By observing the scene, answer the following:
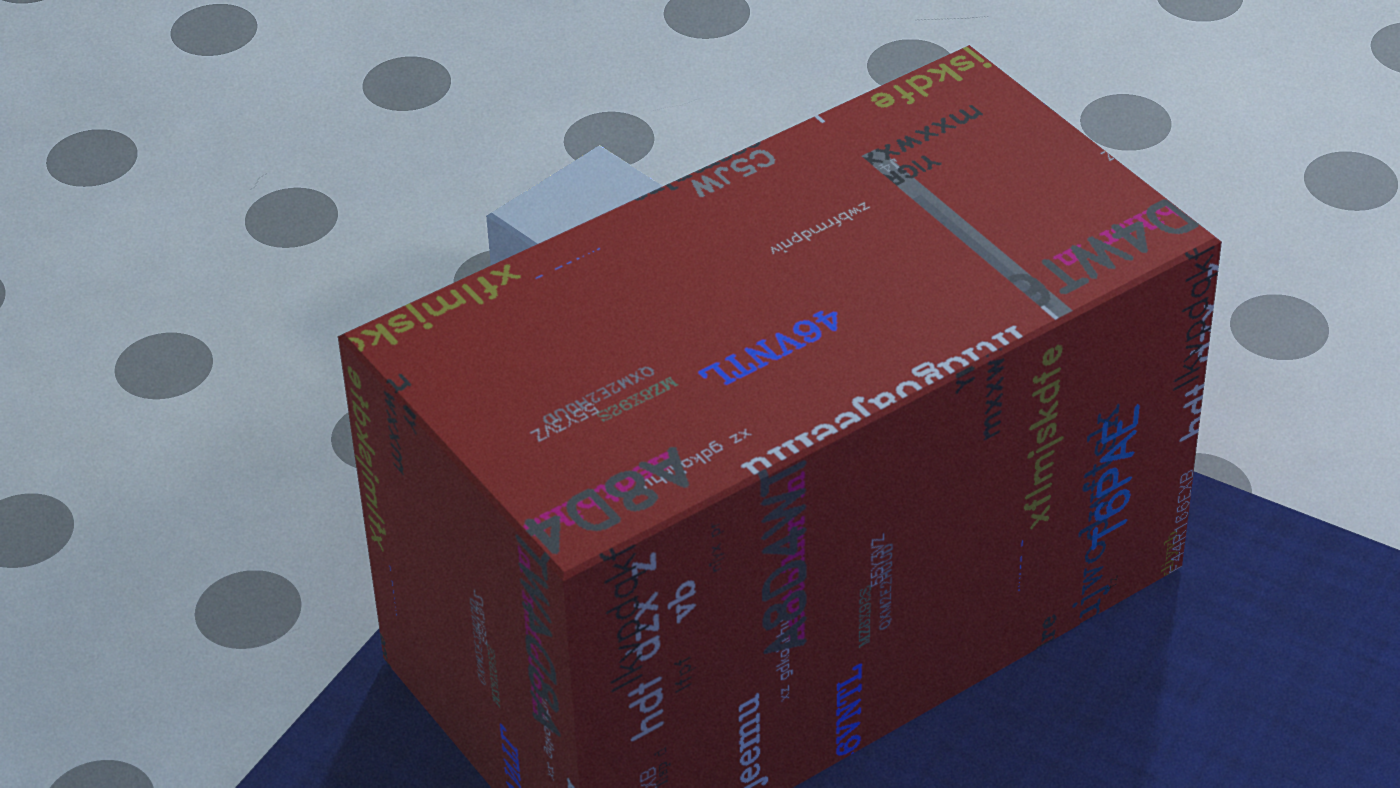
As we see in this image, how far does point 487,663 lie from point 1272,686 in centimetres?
13.8

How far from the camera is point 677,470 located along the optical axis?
46.0 cm

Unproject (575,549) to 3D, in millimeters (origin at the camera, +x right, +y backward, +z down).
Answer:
(-18, -448, 23)

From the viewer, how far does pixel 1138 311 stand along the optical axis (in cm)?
49.3

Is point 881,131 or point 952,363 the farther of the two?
point 881,131

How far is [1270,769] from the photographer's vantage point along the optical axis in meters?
0.52

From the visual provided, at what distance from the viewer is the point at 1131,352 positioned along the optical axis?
499mm

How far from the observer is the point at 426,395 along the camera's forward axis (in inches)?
18.61

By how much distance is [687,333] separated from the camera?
0.48 meters

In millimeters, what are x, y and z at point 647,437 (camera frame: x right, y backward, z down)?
(-8, -465, 7)

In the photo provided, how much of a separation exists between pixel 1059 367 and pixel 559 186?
0.13 m

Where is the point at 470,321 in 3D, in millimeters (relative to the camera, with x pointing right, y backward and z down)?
(-36, -485, -11)

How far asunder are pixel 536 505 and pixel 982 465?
0.08m

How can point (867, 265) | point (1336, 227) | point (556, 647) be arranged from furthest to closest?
1. point (1336, 227)
2. point (867, 265)
3. point (556, 647)

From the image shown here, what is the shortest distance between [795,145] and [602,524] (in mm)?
93

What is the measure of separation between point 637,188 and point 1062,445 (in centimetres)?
11.8

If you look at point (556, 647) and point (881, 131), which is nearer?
point (556, 647)

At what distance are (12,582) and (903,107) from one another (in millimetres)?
183

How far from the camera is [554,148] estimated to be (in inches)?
25.34

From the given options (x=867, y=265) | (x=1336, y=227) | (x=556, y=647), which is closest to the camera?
(x=556, y=647)

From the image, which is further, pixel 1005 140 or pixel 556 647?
pixel 1005 140

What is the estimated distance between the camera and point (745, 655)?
48.3cm

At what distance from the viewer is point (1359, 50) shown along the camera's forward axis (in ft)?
2.17
